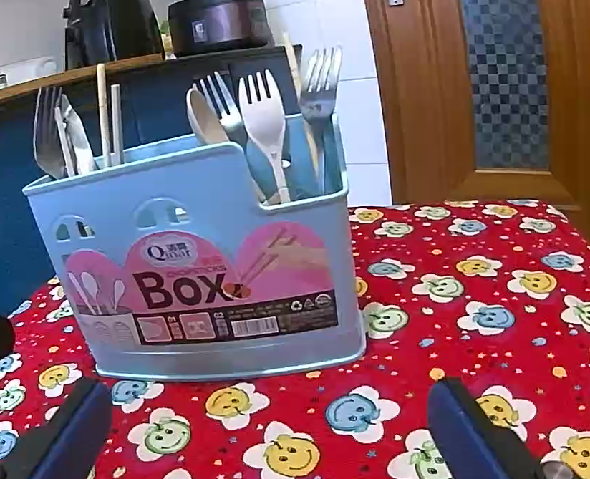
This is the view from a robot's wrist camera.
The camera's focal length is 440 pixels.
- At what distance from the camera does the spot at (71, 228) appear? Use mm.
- 235 mm
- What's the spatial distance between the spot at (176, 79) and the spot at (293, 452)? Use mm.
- 941 mm
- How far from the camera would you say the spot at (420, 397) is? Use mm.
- 221 mm
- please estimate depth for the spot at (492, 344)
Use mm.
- 247 mm
